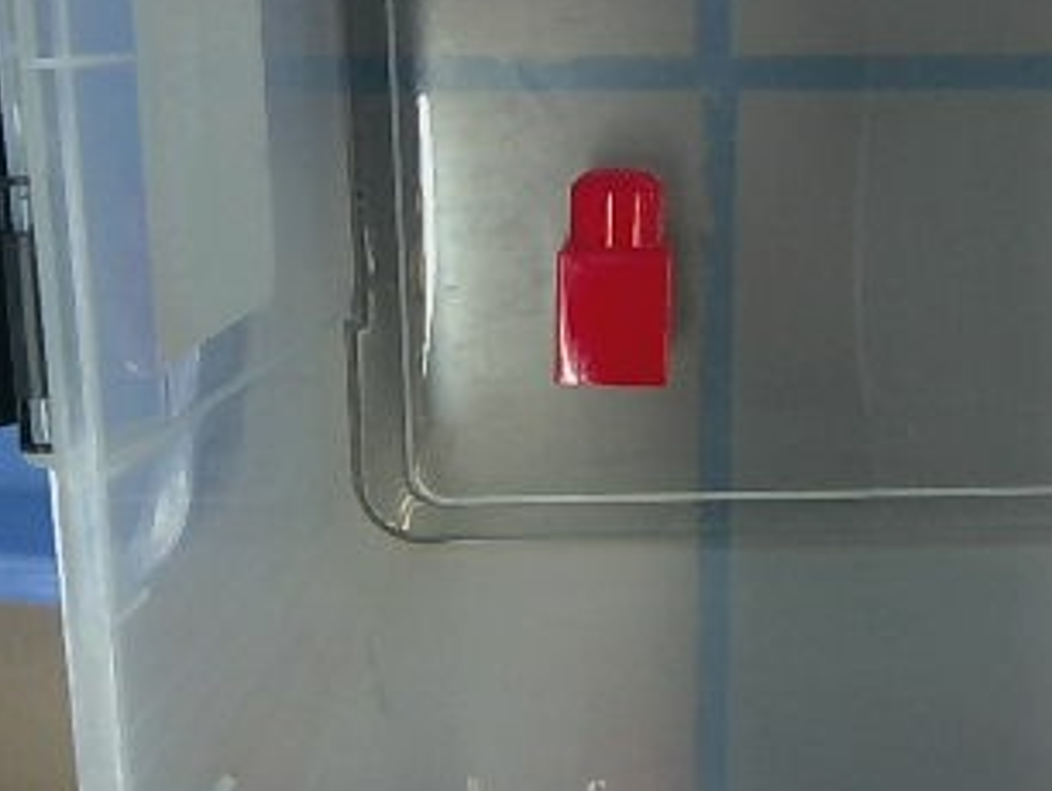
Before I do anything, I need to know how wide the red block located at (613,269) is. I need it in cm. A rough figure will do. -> 3 cm
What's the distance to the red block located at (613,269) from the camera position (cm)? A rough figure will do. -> 43 cm
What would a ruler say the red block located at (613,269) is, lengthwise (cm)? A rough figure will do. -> 6 cm
